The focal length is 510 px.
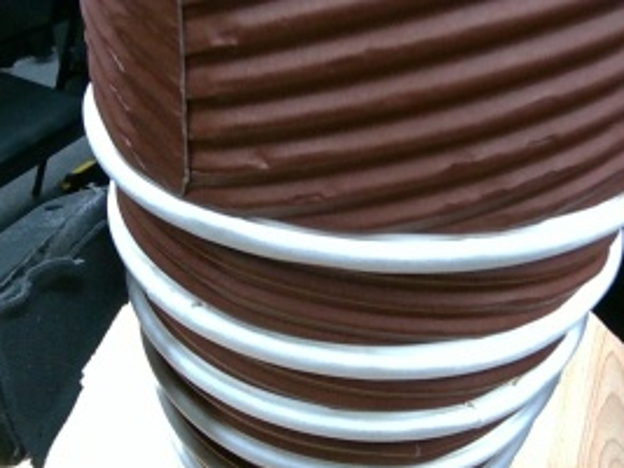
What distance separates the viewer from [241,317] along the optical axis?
2.36 inches

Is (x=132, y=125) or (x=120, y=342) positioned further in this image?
(x=120, y=342)

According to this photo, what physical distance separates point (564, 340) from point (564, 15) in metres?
0.05

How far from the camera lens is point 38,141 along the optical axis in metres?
1.07

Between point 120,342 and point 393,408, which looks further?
point 120,342

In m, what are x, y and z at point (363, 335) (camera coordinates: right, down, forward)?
(0.006, 0.011, 0.057)

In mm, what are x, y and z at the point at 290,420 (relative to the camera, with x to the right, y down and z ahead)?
(-3, 23, 64)

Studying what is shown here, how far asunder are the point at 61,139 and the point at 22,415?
1.20 m

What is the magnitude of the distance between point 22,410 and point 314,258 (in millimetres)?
46

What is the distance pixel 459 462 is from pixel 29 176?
1.78 metres

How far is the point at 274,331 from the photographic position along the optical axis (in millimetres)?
59

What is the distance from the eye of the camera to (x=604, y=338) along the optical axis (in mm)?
395

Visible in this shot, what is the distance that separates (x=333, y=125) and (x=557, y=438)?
0.36m

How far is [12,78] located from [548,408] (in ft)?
4.51

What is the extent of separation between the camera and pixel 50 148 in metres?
1.10

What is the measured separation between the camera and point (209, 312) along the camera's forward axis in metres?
0.06

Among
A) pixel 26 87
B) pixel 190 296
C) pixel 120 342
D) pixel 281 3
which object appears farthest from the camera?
pixel 26 87

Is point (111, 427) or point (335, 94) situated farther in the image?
point (111, 427)

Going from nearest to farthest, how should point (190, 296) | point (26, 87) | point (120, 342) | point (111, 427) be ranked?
point (190, 296) → point (111, 427) → point (120, 342) → point (26, 87)

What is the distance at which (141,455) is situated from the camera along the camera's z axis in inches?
12.47

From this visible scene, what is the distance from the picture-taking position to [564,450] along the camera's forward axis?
0.32 metres

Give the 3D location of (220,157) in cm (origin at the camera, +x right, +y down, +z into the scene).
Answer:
(-0.9, -0.7, 5.0)

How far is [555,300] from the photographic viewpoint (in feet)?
0.20
